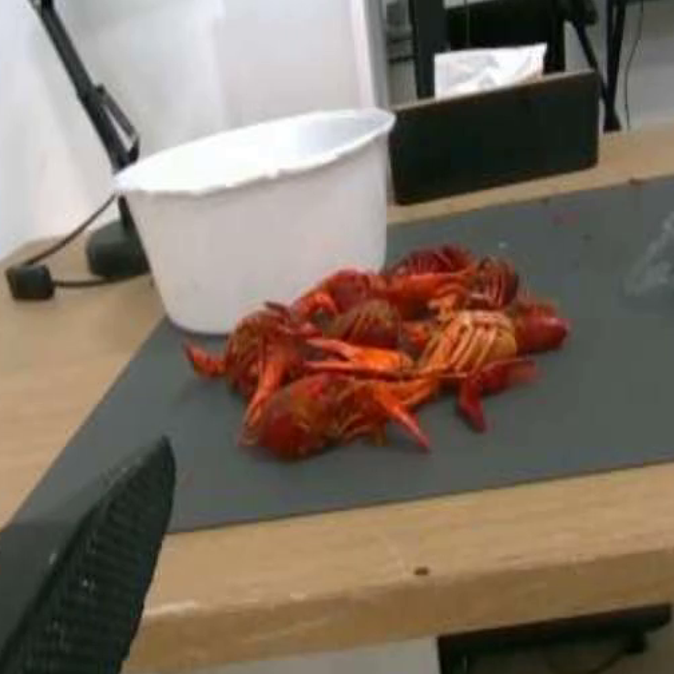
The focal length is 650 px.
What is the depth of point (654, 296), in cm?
42.6
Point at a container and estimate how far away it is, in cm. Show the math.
Pixel: (246, 213)
Edge pixels: (148, 260), (387, 163)
Span in the image = √((387 - 148)² + (260 - 163)²) = 258 px
Physical span ≈ 18.9 cm
Distance = focal length × physical span / span in the image = 650 × 18.9 / 258 = 47.6 cm
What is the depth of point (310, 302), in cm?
43.2
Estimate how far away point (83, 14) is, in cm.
79.9
